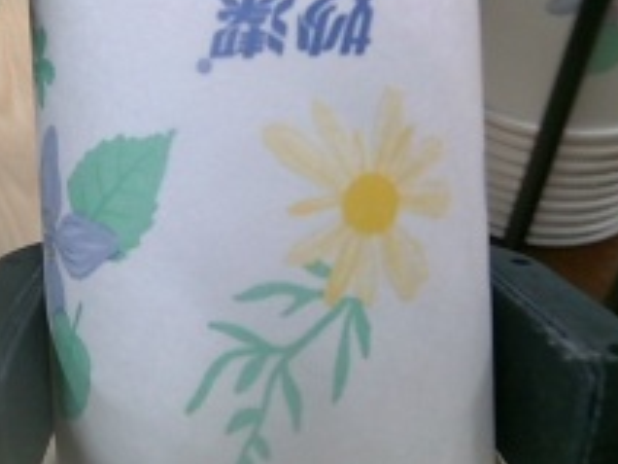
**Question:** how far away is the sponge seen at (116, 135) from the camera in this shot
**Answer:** Not found.

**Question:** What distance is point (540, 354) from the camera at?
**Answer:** 0.070 metres.

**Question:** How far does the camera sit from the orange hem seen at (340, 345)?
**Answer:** No orange hem visible.

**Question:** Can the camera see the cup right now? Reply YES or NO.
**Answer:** YES.

